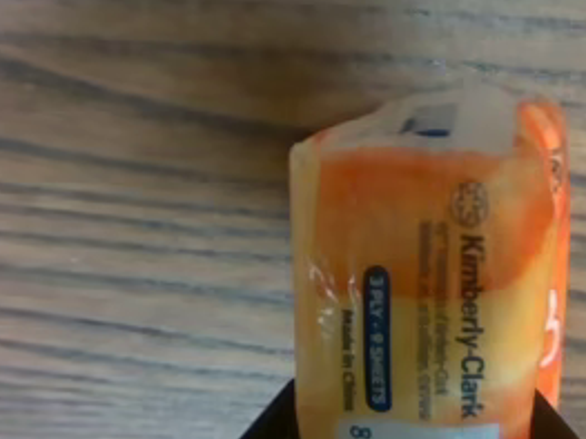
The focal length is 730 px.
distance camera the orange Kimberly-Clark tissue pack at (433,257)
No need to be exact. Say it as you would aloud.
three inches
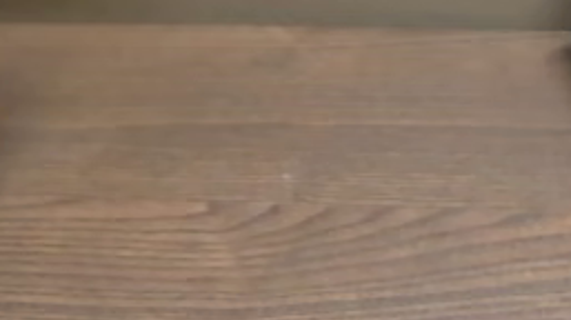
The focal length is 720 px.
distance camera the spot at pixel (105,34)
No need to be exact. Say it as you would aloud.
twenty-four inches
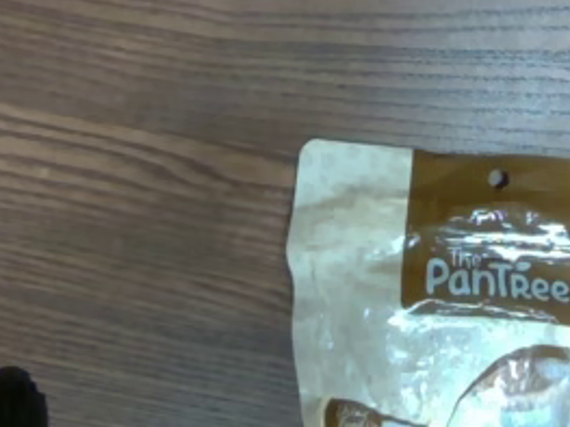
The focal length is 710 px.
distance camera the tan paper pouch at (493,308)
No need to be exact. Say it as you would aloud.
ten inches
